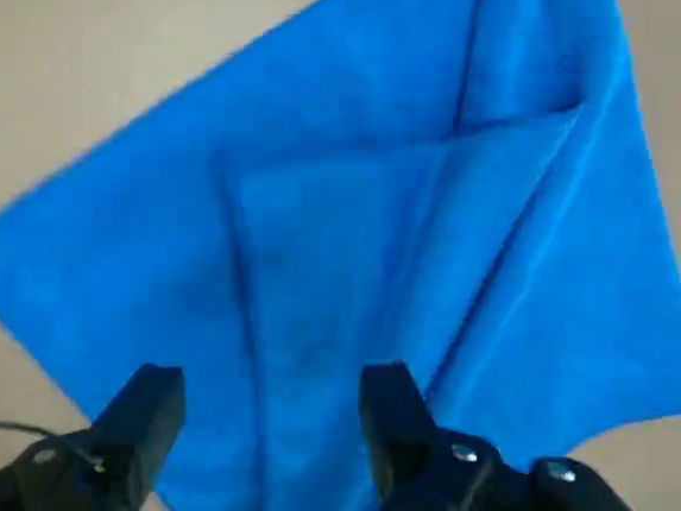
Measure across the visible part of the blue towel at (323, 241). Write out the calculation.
True size ≈ 38.2 cm
Edge pixels: (5, 326), (648, 156)
Apparent size = √((648 - 5)² + (326 - 156)²) = 665 px
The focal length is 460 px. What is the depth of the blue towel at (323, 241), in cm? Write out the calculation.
Distance = focal length · true size / apparent size = 460 · 38.2 / 665 = 26.4 cm
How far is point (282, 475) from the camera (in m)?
0.296
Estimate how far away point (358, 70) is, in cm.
24.0
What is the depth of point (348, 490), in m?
0.305
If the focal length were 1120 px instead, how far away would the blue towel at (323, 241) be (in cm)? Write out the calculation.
Distance = focal length · true size / apparent size = 1120 · 38.2 / 665 = 64.3 cm
